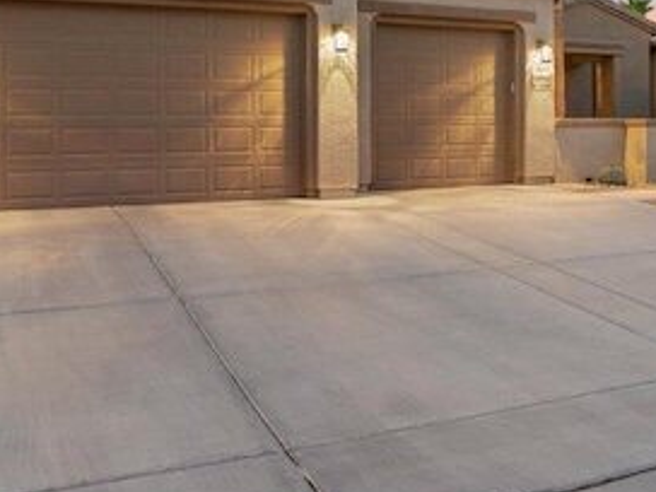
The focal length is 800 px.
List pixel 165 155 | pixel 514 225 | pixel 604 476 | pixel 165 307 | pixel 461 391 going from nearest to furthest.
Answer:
pixel 604 476
pixel 461 391
pixel 165 307
pixel 514 225
pixel 165 155

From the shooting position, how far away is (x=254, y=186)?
1208 cm

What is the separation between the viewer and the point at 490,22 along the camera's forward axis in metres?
13.5

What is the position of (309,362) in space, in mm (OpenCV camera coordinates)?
(-105, 731, 5252)

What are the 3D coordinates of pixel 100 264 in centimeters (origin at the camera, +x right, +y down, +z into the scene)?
(-210, 14, 768)

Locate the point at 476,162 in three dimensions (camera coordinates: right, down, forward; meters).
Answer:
(2.62, -1.47, 13.88)

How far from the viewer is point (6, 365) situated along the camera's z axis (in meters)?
5.21

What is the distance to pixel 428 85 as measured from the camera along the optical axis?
1339cm

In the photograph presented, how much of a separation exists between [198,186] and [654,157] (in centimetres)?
853

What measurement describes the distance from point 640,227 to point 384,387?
607 cm

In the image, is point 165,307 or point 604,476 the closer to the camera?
point 604,476

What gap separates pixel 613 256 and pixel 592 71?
16180mm

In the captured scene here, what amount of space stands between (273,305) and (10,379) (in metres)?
2.10

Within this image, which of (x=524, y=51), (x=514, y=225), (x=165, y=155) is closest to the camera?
(x=514, y=225)

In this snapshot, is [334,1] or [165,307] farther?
[334,1]

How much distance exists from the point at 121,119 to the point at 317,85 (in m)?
2.87

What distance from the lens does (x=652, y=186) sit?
14.1 metres

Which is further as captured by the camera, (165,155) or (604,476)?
(165,155)

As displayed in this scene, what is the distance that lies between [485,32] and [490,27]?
0.13 m

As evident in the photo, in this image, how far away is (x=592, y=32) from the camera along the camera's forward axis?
21460mm

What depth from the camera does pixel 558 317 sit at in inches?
247

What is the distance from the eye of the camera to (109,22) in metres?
11.1

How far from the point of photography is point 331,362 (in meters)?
5.25
